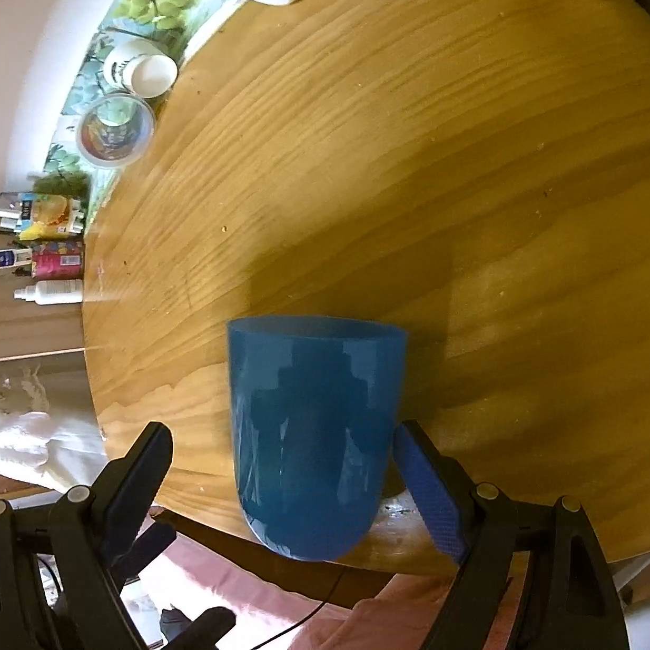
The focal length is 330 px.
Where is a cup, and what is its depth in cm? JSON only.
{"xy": [313, 434], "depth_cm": 9.9}
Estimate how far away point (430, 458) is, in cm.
8.6
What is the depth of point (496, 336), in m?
0.106
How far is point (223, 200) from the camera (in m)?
0.206
